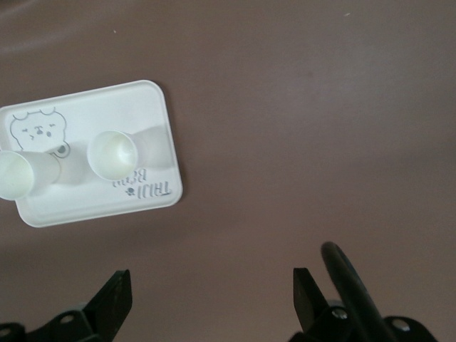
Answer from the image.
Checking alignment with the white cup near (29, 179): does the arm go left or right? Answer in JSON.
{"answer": "left"}
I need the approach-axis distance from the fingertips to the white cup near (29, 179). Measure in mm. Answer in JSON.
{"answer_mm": 266}
